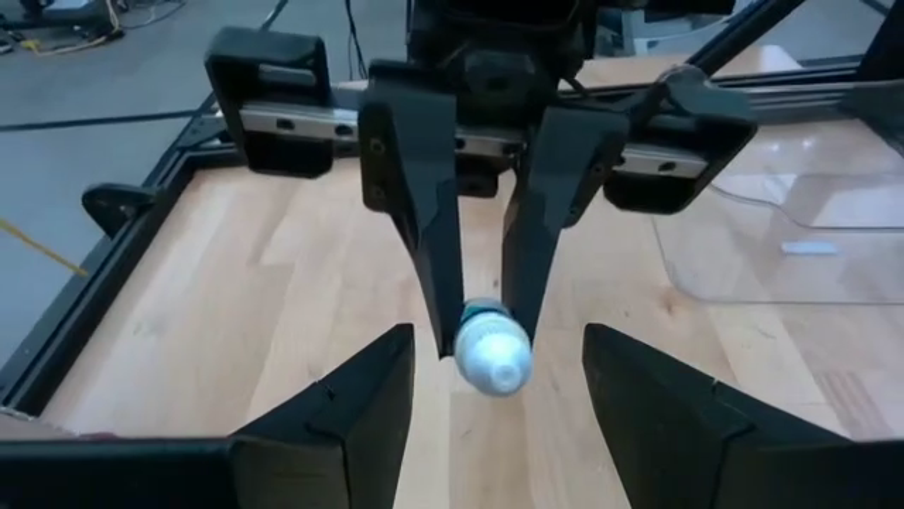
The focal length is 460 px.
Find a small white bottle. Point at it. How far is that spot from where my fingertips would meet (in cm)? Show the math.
Where the fingertips would meet: at (498, 339), depth ≈ 11.0 cm
Small white bottle: at (495, 354), depth ≈ 10.1 cm
Ahead = object depth − fingertip depth = 10.1 − 11.0 = -0.9 cm
Right of the fingertips ≈ -0.1 cm
Down from the fingertips ≈ 0.2 cm
Distance = √(ahead² + right² + down²) = √((-0.9)² + (-0.1)² + 0.2²) = 0.9 cm
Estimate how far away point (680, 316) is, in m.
0.331
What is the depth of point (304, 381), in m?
0.326
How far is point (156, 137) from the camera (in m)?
2.305
